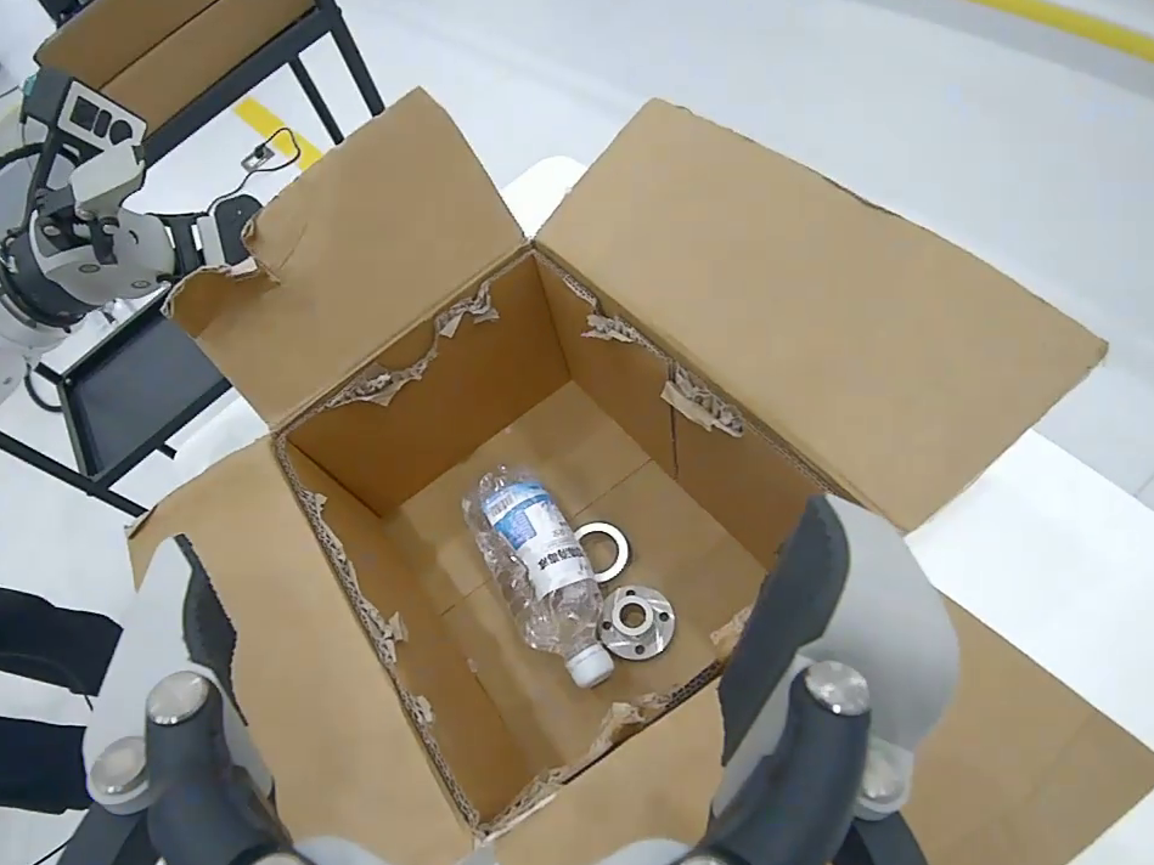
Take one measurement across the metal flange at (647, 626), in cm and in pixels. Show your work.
Physical size: about 5.2 cm
Opposite edges: (603, 617), (673, 632)
Size in the image = sqrt((673 - 603)^2 + (632 - 617)^2) = 72 px
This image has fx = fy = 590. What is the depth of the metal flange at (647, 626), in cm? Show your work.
Distance = focal length * physical size / size in the image = 590 * 5.2 / 72 = 42.6 cm
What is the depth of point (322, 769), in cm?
28.9
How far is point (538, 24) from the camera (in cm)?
202.0
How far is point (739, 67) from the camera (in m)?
1.665
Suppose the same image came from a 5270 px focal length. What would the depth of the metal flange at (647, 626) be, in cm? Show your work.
Distance = focal length * physical size / size in the image = 5270 * 5.2 / 72 = 380.6 cm
